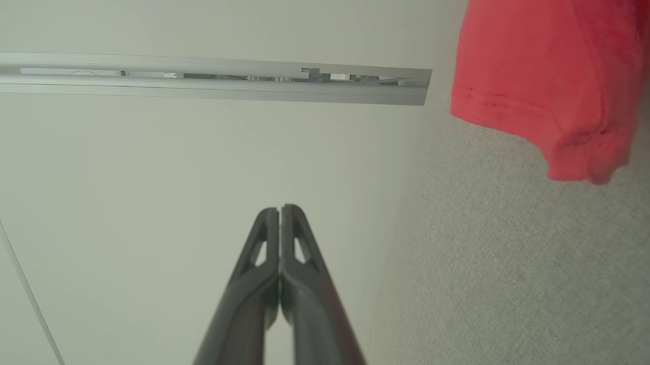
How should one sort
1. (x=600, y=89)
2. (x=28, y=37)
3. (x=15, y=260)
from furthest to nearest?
(x=15, y=260) → (x=28, y=37) → (x=600, y=89)

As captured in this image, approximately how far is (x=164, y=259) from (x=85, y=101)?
350 millimetres

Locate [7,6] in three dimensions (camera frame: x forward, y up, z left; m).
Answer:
(0.492, 0.280, 0.504)

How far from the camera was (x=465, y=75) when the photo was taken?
0.197m

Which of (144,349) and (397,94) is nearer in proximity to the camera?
(397,94)

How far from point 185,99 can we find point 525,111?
20.85 inches

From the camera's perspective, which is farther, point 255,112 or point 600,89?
point 255,112

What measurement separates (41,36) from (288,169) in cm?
46.6

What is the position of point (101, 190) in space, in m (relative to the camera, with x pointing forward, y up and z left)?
(0.652, -0.018, 0.426)

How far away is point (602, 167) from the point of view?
4.87 inches

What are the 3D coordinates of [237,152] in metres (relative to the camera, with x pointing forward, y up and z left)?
(0.627, 0.051, 0.155)

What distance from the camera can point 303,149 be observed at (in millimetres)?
629

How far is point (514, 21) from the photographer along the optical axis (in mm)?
155

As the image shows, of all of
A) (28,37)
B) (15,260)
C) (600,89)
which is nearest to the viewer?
(600,89)

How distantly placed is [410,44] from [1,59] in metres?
0.673

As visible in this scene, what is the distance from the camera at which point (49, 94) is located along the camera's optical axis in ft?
1.833

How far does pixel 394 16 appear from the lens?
537mm

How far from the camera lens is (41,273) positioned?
2.435ft

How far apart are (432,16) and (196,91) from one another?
0.380m

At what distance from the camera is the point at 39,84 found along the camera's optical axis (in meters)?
0.547

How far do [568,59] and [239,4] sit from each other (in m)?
0.491

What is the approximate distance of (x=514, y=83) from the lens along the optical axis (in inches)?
6.38
